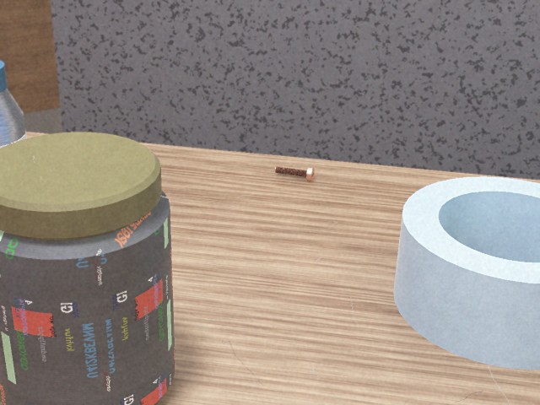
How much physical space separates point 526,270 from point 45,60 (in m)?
2.96

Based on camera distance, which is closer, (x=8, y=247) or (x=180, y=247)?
(x=8, y=247)

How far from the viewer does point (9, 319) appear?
31.2 cm

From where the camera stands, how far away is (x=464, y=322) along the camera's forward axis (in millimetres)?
384

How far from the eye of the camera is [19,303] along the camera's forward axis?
306 millimetres

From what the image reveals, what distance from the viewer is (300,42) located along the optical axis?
90.6 centimetres

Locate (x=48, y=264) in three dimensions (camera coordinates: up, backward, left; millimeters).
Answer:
(-23, -295, 81)

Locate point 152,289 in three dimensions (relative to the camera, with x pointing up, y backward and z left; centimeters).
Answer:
(-3.5, -32.4, 4.7)

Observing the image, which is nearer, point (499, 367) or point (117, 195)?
point (117, 195)

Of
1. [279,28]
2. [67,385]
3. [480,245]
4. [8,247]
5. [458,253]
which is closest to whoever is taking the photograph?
[8,247]

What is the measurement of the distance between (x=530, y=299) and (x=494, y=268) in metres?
0.02

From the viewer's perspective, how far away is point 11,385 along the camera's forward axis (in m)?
0.33

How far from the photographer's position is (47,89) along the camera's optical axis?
315.3cm

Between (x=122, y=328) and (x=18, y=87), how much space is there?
2.96 metres

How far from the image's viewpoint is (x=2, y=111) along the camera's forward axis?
0.45 m

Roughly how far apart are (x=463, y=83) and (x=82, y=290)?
67.7cm

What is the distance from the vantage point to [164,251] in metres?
0.33
